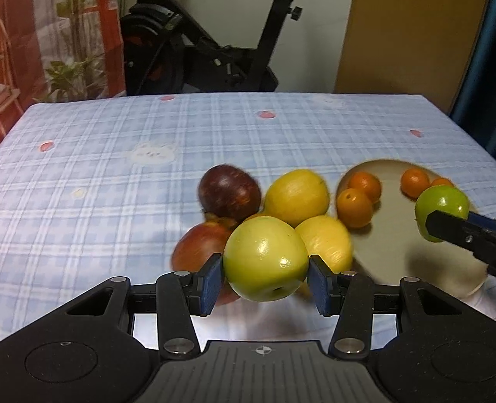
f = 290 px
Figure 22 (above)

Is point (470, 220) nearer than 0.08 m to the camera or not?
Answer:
No
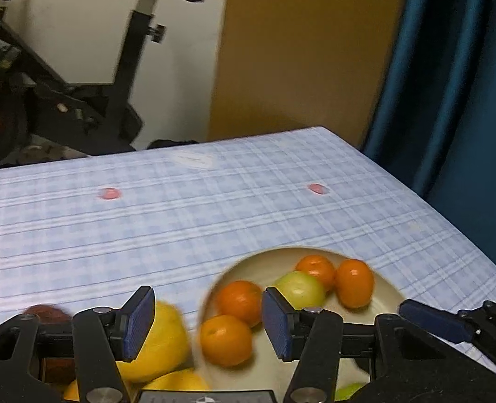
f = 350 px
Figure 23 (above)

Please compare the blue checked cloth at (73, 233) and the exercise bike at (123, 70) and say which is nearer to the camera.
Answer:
Of the blue checked cloth at (73, 233) and the exercise bike at (123, 70), nearest the camera position is the blue checked cloth.
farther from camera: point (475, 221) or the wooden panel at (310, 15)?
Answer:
Looking at point (475, 221) and the wooden panel at (310, 15), the one further back is the wooden panel at (310, 15).
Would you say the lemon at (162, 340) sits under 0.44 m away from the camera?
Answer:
Yes
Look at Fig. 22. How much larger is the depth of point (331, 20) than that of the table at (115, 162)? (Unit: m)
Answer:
From the camera, point (331, 20) is more distant than the table at (115, 162) by 0.727 m.
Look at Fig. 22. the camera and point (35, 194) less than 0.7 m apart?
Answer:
Yes
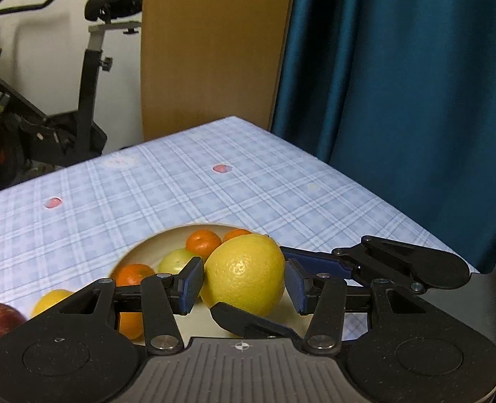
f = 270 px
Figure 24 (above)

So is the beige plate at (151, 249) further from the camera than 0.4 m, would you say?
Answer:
No
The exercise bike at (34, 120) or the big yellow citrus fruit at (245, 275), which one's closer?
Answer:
Of the big yellow citrus fruit at (245, 275) and the exercise bike at (34, 120), the shallower in depth is the big yellow citrus fruit.
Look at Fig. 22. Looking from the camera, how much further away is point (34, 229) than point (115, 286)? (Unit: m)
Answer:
Point (34, 229) is more remote from the camera than point (115, 286) by 0.173 m.
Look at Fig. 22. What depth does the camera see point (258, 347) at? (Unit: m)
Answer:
The depth of point (258, 347) is 0.062 m.
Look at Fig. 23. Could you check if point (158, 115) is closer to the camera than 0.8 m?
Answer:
No
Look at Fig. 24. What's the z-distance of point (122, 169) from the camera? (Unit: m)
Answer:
Point (122, 169) lies at roughly 0.397 m from the camera.
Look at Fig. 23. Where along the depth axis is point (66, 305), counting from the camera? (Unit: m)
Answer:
Relative to the camera, point (66, 305) sits at a depth of 0.250 m.
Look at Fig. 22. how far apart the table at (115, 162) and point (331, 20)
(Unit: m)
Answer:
The estimated distance from point (331, 20) to the table at (115, 162) is 1.176 m.
